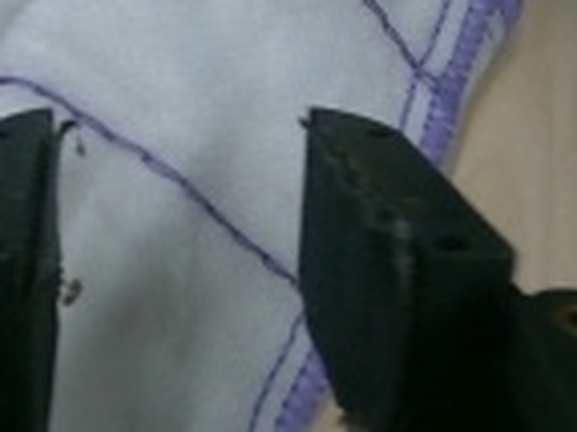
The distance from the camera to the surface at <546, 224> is 16.9 centimetres.
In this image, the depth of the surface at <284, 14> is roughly 16.1 centimetres.
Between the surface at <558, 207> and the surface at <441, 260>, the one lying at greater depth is the surface at <558, 207>.
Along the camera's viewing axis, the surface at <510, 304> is 7.5 centimetres out.
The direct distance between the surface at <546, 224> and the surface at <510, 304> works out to 9.8 centimetres.
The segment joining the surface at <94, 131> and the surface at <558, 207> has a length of 8.5 centimetres.
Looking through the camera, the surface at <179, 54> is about 15.2 centimetres away.
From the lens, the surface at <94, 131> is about 14.3 centimetres away.
